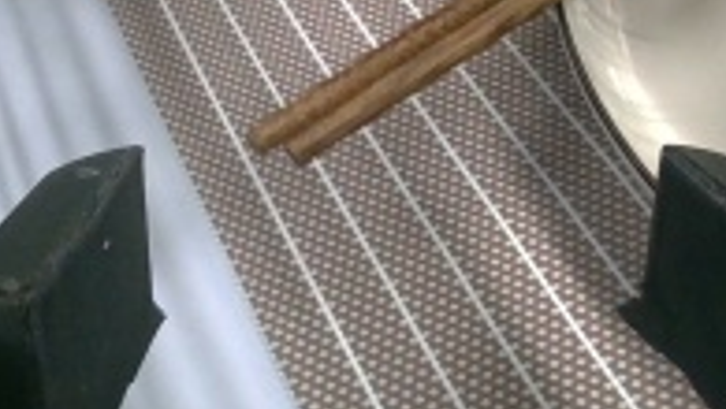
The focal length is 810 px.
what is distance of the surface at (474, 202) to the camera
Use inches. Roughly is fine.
Somewhere near 6 inches.
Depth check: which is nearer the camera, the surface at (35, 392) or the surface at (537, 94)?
That would be the surface at (35, 392).
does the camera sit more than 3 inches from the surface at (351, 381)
yes
